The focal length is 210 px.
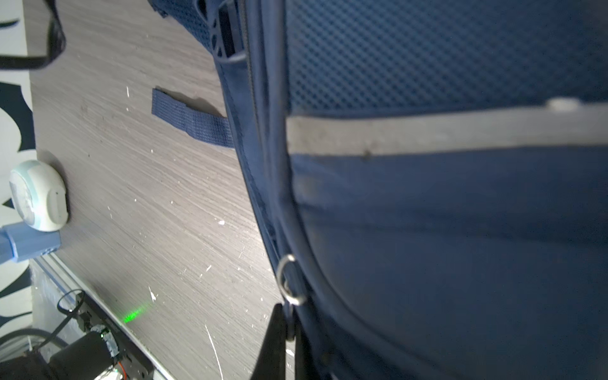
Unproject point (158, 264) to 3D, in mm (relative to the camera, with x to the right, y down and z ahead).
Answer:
(-180, 90, 278)

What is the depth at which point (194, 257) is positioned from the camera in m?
0.245

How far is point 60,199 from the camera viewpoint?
1.111 feet

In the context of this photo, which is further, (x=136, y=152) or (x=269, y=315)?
(x=136, y=152)

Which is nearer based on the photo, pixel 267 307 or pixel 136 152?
pixel 267 307

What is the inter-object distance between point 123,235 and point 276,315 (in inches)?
12.71

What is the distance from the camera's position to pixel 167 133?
0.746 ft

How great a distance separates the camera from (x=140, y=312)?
0.321m

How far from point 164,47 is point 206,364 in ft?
1.131

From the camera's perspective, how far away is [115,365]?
341 millimetres

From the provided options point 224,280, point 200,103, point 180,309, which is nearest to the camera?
point 200,103

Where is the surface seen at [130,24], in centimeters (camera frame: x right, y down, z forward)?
(-17.3, -16.2, 22.2)

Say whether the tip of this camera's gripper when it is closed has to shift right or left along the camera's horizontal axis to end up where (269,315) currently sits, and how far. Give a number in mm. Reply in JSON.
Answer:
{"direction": "left", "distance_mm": 27}

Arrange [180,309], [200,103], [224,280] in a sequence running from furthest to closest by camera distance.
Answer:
[180,309] > [224,280] > [200,103]

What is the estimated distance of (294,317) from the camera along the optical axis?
8.9 cm

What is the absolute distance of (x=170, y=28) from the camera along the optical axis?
199mm

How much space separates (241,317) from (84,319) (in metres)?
0.349

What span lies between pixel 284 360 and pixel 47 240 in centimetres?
54.2

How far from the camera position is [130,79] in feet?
0.777

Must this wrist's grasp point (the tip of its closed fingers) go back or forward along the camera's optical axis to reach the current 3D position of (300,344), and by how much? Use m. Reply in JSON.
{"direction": "back", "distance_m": 0.019}

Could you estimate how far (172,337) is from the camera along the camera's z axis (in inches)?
11.62

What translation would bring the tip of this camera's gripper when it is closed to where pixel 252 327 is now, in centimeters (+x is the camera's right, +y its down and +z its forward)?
(-4.7, 8.4, 13.0)

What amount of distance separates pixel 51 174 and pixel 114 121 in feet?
0.610

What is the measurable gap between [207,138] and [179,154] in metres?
0.045

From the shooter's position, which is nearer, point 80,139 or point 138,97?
point 138,97

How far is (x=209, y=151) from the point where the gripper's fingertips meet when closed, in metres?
0.165

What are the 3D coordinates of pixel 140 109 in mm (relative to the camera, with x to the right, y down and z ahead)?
(-175, -85, 239)
